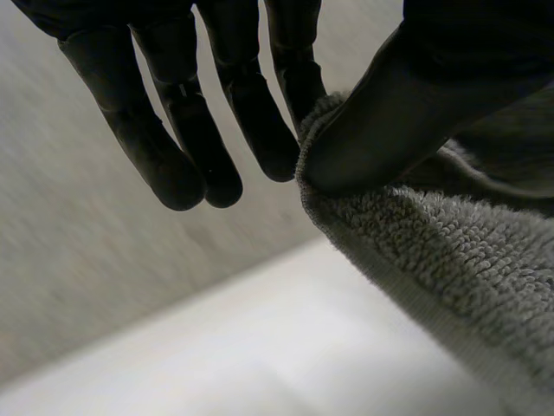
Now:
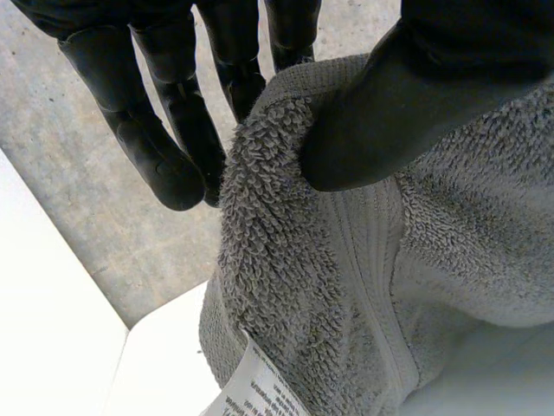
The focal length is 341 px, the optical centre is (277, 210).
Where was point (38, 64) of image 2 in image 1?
out of view
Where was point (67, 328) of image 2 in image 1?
out of view
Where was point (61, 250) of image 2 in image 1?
out of view
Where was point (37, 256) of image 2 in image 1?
out of view
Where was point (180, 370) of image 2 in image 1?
out of view
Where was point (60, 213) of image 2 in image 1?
out of view
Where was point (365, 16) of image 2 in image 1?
hidden
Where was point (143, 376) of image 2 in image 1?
out of view
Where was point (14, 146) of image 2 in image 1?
out of view
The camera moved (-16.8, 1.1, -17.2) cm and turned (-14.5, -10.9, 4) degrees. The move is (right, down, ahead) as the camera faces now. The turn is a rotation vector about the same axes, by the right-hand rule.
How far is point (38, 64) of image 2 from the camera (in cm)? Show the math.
Match in image 1: out of view, so can't triangulate
Depth by eye: about 61.9 cm
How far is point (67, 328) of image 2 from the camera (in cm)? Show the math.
Match in image 1: out of view, so can't triangulate
Depth by eye: about 52.8 cm
